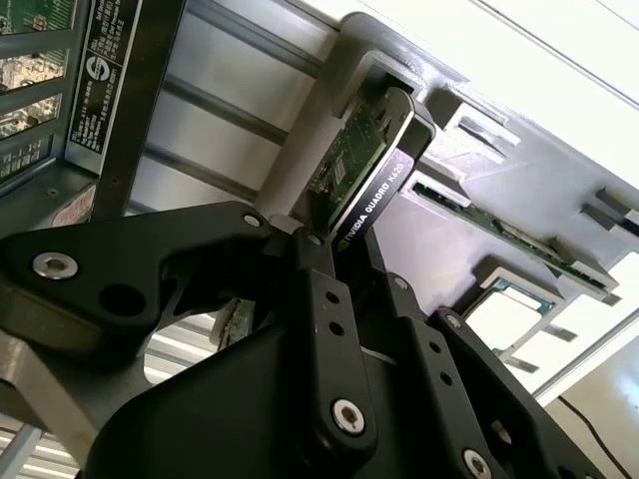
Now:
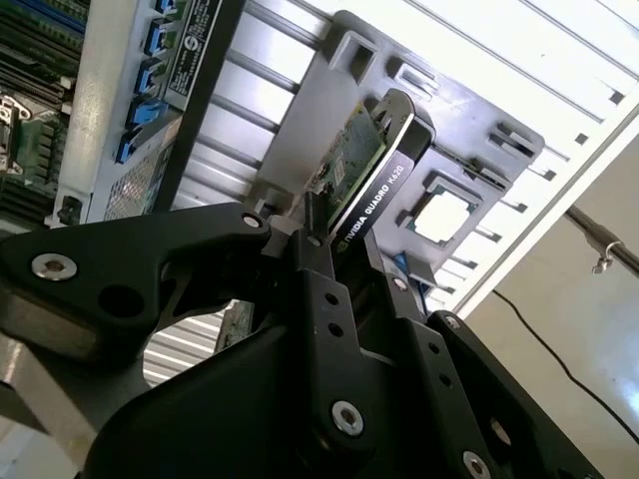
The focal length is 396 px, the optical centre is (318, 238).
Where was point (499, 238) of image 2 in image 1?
[574, 336]
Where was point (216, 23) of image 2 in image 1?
[136, 36]
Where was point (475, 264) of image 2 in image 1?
[536, 368]
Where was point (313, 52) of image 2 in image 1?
[310, 79]
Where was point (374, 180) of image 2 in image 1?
moved
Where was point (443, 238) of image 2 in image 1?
[500, 346]
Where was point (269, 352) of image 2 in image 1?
on the gripper
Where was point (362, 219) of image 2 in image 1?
moved
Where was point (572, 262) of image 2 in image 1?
hidden
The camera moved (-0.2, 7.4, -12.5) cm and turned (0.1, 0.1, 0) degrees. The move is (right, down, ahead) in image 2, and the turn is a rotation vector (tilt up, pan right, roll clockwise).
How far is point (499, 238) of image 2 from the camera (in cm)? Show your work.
Match in image 1: (574, 336)
Lens distortion: small
With the camera's turn undone = (574, 336) rotated by (-0.1, -0.1, 0) degrees = (573, 337)
Parallax in y = 337 - 238 = 99 px
Pixels from centre = 337 - 238 = 99 px
Depth = (focal length * move down - pixels from centre * move ahead) / parallax = (396 * 7.4 - 99 * (-12.5)) / 99 = (2930.4 - (-1237.5)) / 99 = 4167.9 / 99 = 42.1 cm
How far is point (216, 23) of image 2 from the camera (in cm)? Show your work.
Match in image 1: (136, 36)
Lens distortion: small
With the camera's turn undone = (136, 36) rotated by (-0.1, -0.1, 0) degrees = (135, 37)
Parallax in x = 135 - 216 = -81 px
Pixels from centre = 135 - 318 = -183 px
Depth = (focal length * move right - pixels from centre * move ahead) / parallax = (396 * (-0.2) - (-183) * (-12.5)) / (-81) = (-79.2 - 2287.5) / (-81) = -2366.7 / (-81) = 29.2 cm
